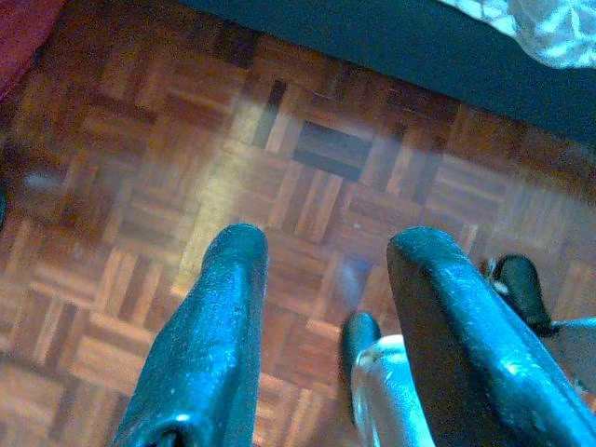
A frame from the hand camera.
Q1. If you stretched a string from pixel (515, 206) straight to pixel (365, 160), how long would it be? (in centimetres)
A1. 28 cm

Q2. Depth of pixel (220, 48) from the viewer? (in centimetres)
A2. 67 cm

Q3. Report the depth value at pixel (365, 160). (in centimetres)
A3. 67 cm

